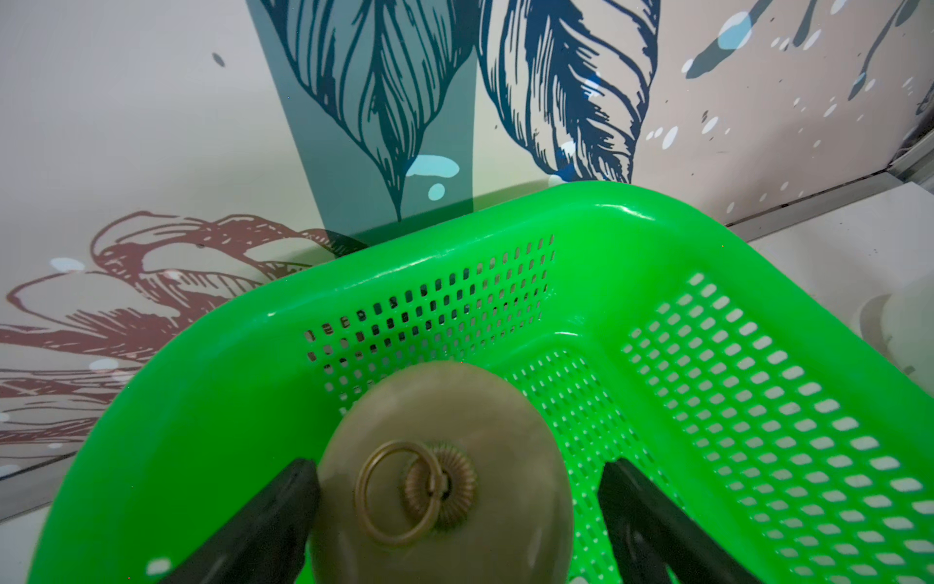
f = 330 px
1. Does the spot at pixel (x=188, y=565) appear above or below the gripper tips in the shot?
below
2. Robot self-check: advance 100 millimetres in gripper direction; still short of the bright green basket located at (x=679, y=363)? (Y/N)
N
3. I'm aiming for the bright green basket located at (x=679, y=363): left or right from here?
right
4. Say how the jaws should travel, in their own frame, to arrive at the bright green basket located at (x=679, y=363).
right 120 millimetres; down 29 millimetres; forward 80 millimetres
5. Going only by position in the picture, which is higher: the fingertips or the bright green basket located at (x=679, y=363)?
the bright green basket located at (x=679, y=363)
